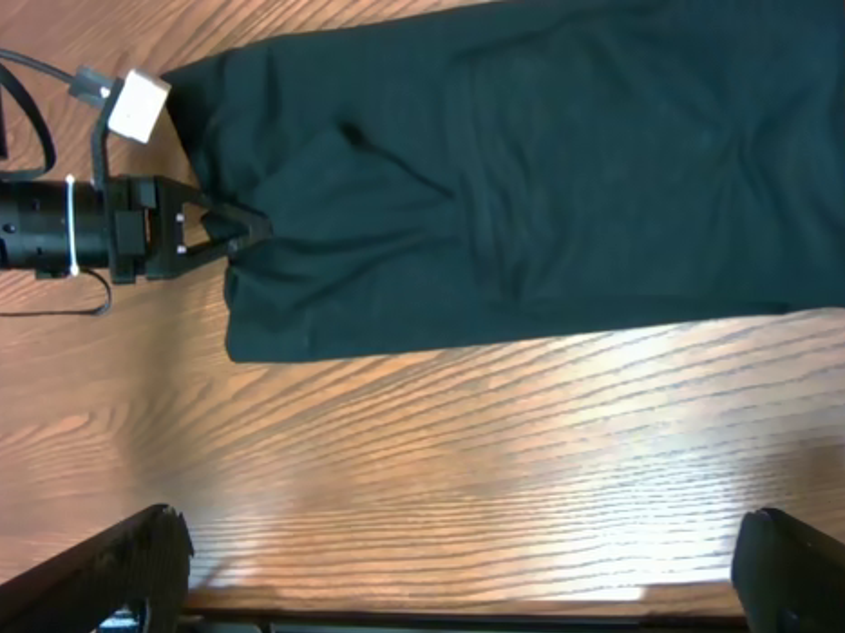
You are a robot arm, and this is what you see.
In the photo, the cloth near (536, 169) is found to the right of the gripper.
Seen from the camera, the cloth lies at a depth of 13.6 inches.
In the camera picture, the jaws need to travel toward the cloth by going up.
